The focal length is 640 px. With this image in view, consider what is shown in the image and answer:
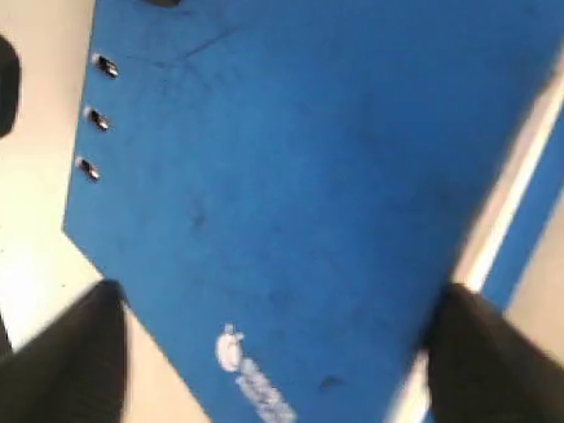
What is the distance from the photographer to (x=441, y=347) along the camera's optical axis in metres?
0.094

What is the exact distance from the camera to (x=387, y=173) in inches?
4.31

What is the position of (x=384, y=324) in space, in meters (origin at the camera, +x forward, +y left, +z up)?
(0.115, -0.018, -0.020)

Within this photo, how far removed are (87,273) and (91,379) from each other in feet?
0.672

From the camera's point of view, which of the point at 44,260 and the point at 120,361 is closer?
the point at 120,361

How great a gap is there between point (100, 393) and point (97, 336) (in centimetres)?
1.6

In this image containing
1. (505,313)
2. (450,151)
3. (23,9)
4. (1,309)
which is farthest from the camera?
(1,309)

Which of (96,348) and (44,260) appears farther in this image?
(44,260)

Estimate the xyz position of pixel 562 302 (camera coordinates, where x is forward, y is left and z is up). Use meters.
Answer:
(0.131, -0.056, -0.018)

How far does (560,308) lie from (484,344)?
0.148ft

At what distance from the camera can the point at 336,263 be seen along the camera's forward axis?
120 mm

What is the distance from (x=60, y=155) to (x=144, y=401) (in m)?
0.204

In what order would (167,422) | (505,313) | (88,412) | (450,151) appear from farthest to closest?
(167,422)
(505,313)
(450,151)
(88,412)

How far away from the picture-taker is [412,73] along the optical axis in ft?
0.339

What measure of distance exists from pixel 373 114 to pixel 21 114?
0.820 ft

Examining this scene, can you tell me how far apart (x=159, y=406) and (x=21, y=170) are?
144 mm

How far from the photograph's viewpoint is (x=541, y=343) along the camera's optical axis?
0.444 feet

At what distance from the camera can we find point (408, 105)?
0.105 metres

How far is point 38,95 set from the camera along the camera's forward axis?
29.6cm

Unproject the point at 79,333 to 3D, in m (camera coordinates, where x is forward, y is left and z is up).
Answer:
(0.095, 0.029, -0.018)

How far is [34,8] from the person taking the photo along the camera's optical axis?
0.288 meters

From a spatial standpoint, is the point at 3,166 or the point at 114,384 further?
the point at 3,166

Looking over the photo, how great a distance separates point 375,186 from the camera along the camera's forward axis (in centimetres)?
11.2
